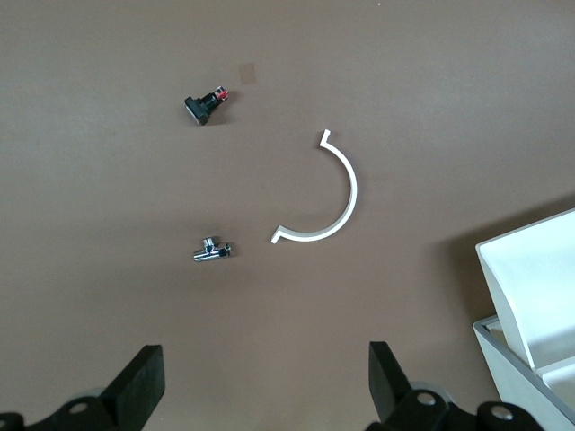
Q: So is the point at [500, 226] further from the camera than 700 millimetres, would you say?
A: No.
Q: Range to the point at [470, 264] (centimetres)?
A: Around 56.3 centimetres.
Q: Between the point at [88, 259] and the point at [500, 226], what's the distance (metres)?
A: Around 0.684 metres.
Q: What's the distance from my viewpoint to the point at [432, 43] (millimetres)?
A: Around 504 millimetres.
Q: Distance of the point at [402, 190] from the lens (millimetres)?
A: Around 546 millimetres.
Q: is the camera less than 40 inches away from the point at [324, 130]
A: Yes.
